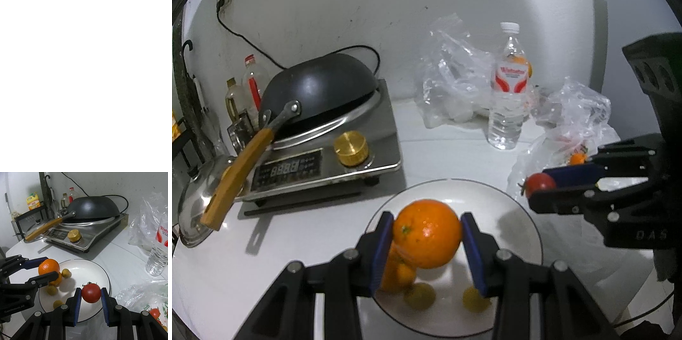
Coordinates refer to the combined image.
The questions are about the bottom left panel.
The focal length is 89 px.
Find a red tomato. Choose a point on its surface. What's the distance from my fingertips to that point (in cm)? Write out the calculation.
Where the fingertips would meet: pixel (91, 291), depth: about 12.9 cm
Red tomato: pixel (91, 293), depth: about 11.1 cm
Forward = object depth - fingertip depth = 11.1 - 12.9 = -1.8 cm
Right of the fingertips: about 0.0 cm
Down from the fingertips: about -0.2 cm
Straight-line distance = sqrt(forward^2 + right^2 + down^2) = sqrt((-1.8)^2 + 0.0^2 + (-0.2)^2) = 1.8 cm
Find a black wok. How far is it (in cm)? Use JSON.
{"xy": [92, 208], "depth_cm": 32.9}
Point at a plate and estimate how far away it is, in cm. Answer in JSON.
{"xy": [103, 273], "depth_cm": 21.9}
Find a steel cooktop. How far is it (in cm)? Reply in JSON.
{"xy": [92, 236], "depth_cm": 26.5}
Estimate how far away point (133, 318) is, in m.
0.06
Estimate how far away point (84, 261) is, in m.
0.26
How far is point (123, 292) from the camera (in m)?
0.20
